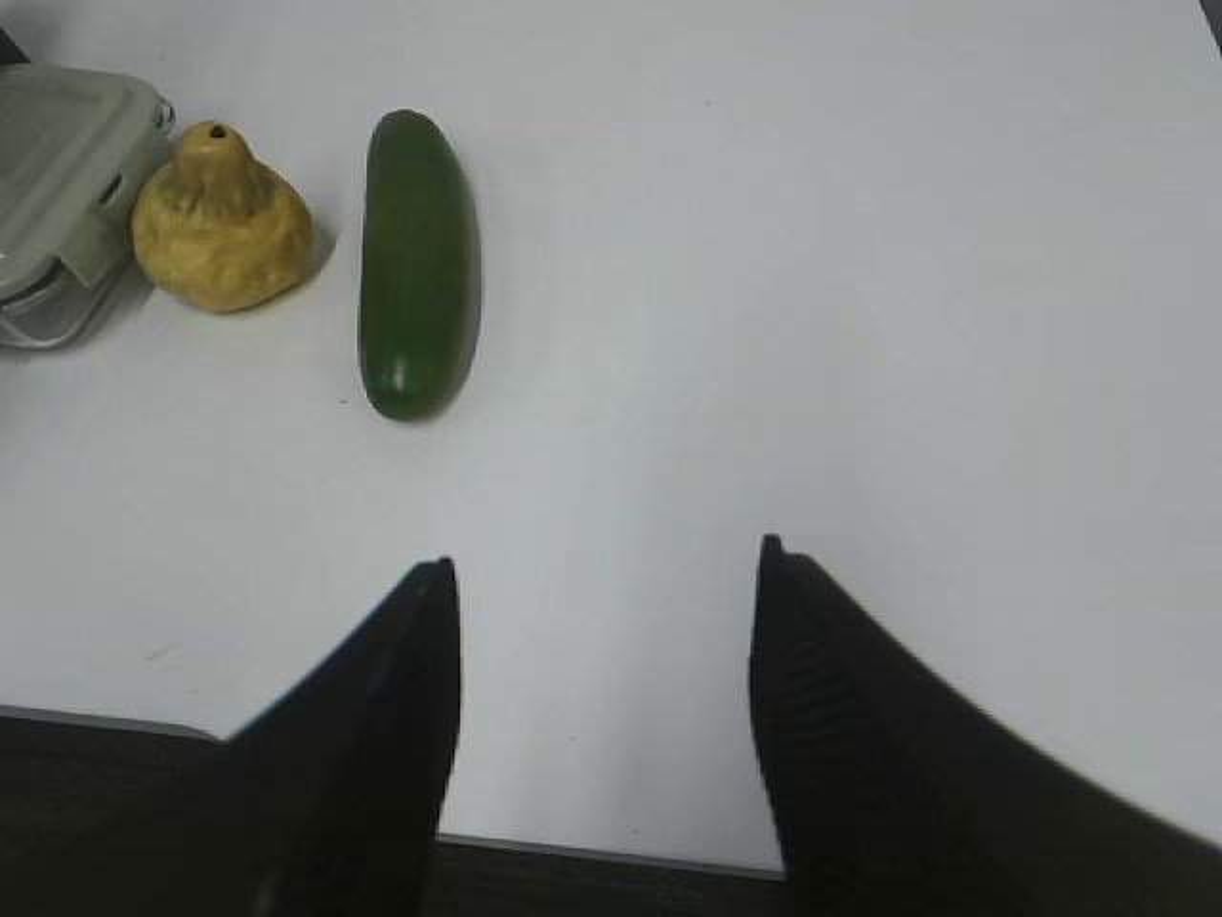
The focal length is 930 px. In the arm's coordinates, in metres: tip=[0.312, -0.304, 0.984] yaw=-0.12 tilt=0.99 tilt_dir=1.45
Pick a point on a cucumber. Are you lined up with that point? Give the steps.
Cucumber: pixel (415, 258)
Where the gripper would land if it went straight down: (599, 862)
Offset right in the image ~ -0.077 m
Offset up in the image ~ 0.235 m
Image right, in the arm's axes = (cos(yaw), sin(yaw)) = (cos(-0.12), sin(-0.12)) = (0.993, -0.120)
Image up, in the arm's axes = (-sin(yaw), cos(yaw)) = (0.120, 0.993)
Move = offset right * image right + offset up * image up = -0.077 * (0.993, -0.120) + 0.235 * (0.120, 0.993) = (-0.048, 0.243) m
New position = tip + move = (0.312, -0.304) + (-0.048, 0.243) = (0.264, -0.061) m
Length of the move = sqrt((-0.048)**2 + 0.243**2) = 0.248 m
Lined up (within 0.02 m)? 0.248 >= 0.02, so no
